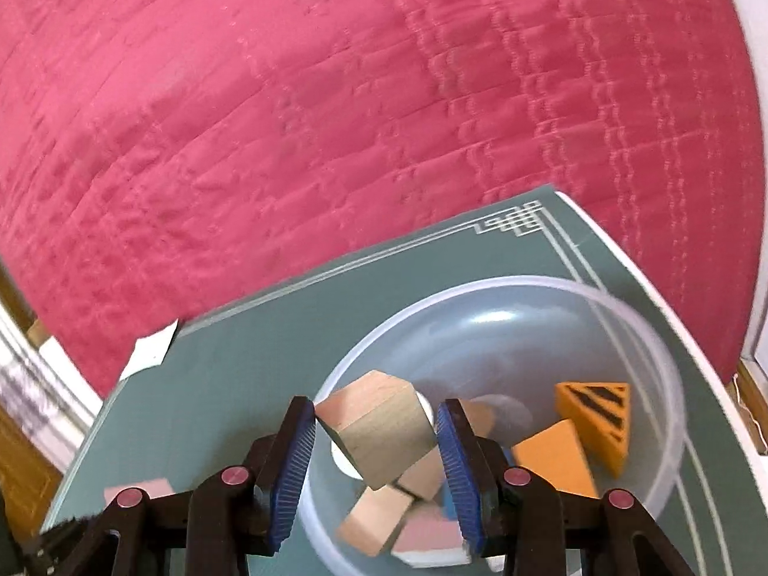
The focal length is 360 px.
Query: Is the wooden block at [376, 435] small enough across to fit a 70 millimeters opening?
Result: yes
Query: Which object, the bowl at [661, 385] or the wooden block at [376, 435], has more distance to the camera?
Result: the bowl
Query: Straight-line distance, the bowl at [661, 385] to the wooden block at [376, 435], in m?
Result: 0.147 meters
